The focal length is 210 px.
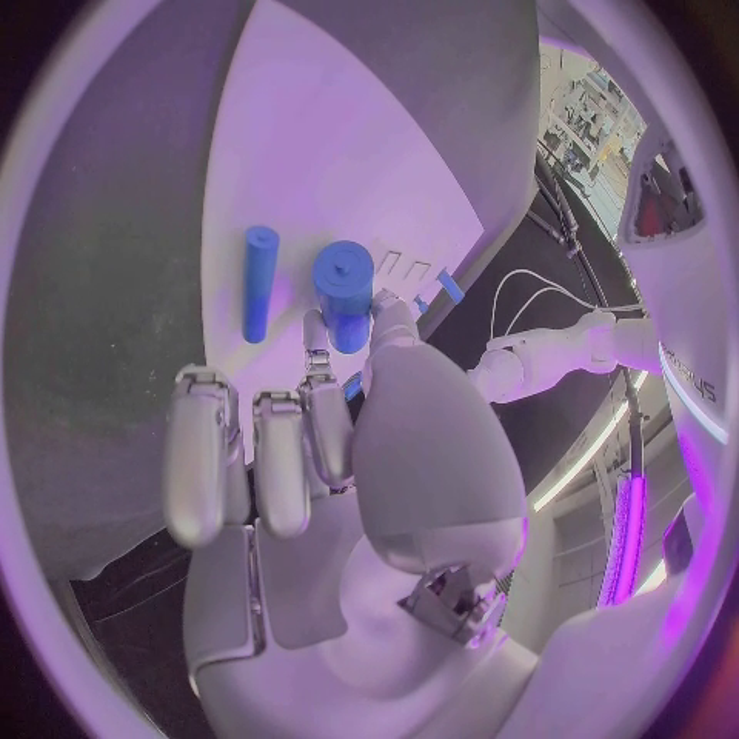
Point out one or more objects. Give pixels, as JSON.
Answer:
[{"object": "short stubby blue cylinder", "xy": [345, 291]}]

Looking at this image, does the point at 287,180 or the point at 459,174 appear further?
the point at 459,174

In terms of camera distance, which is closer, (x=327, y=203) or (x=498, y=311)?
(x=327, y=203)

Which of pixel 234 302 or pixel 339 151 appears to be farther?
pixel 234 302

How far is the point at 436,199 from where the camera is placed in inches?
5.57

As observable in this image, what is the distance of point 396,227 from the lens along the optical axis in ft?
0.446

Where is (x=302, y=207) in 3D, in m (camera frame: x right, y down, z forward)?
(-0.027, -0.058, 0.081)

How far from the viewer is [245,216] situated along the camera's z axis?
67 mm

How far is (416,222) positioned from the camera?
148 mm

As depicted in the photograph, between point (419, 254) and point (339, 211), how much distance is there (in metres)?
0.120

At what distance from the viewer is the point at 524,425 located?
852 millimetres

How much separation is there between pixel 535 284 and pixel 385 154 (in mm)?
769

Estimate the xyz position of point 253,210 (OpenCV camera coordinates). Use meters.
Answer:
(-0.043, -0.050, 0.067)

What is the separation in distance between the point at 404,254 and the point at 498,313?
663 mm

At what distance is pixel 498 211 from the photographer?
10.83 inches

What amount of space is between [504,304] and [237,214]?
2.644 ft

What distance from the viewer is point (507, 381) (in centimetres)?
34.6

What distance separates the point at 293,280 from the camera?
11.1 cm
